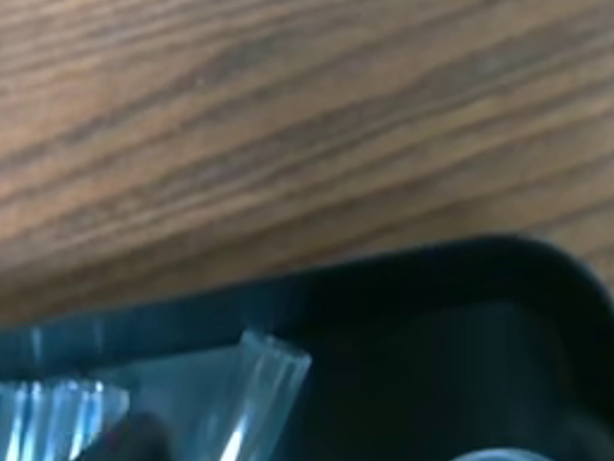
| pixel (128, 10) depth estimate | 21.7 cm. |
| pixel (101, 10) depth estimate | 22.0 cm. |
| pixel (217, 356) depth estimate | 18.6 cm. |
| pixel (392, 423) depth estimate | 17.6 cm. |
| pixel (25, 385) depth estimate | 19.6 cm. |
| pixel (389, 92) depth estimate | 19.1 cm. |
